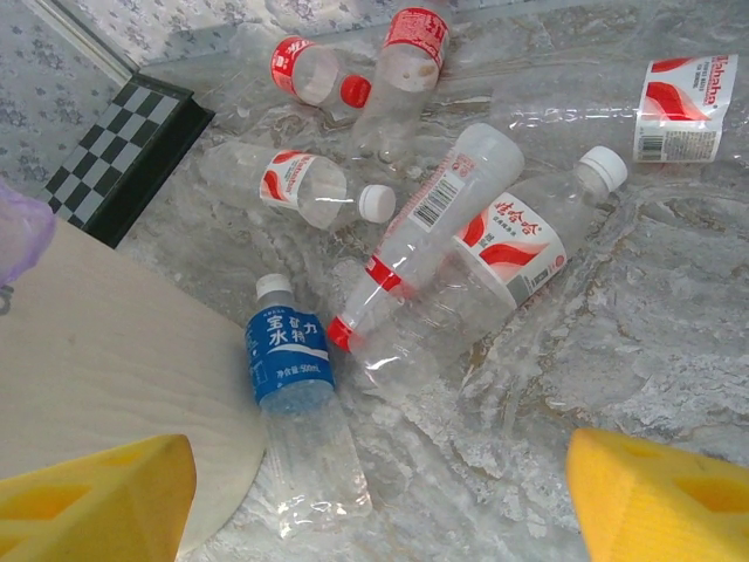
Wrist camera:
If the photo were rotated 90 degrees counterclockwise, would the blue-labelled bottle at column 287, row 353 appear above or below the barcode label at column 438, row 201?
below
Taking the blue-labelled bottle at column 287, row 353 as zero, is the gripper's sideways error toward the camera's left or right?
right
